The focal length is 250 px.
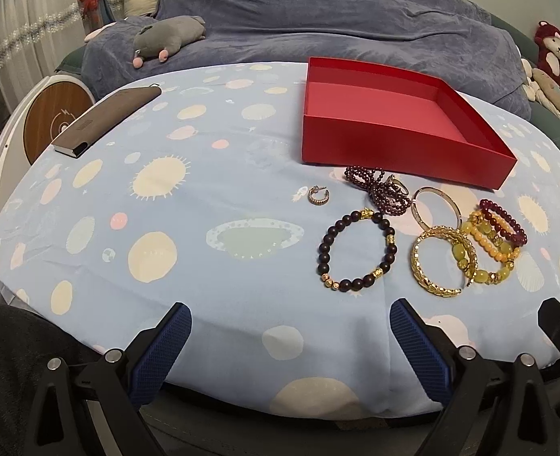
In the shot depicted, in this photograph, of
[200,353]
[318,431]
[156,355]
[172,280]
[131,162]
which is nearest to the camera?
[156,355]

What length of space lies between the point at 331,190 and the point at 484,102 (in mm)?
585

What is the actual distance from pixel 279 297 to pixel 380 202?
0.364 ft

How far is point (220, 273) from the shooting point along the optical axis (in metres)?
0.168

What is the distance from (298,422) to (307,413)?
1.1 cm

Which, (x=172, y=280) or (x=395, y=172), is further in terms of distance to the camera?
(x=395, y=172)

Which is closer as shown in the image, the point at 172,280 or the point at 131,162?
the point at 172,280

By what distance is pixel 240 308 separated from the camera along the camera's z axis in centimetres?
15.2

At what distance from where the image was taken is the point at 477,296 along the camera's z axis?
0.461 ft

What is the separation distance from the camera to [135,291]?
0.158 metres

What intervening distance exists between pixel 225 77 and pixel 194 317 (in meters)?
0.443

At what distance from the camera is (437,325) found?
0.132 m

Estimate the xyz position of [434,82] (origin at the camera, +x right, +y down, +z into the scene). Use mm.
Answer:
(268, -258, 317)

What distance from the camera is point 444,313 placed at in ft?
0.448

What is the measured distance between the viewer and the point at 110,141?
29.7 centimetres

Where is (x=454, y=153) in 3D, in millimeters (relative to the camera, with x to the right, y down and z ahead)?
(166, -72, 186)

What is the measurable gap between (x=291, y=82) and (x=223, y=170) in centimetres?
25.4

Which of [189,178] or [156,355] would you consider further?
[189,178]

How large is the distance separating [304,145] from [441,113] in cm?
29.2

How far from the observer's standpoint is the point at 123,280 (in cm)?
16.4

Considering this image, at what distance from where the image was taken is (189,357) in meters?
0.131

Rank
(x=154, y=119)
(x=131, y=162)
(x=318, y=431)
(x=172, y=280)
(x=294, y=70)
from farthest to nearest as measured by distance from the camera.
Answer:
1. (x=294, y=70)
2. (x=154, y=119)
3. (x=131, y=162)
4. (x=172, y=280)
5. (x=318, y=431)

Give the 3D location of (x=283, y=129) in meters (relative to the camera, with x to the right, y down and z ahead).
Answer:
(0.003, -0.114, 0.273)
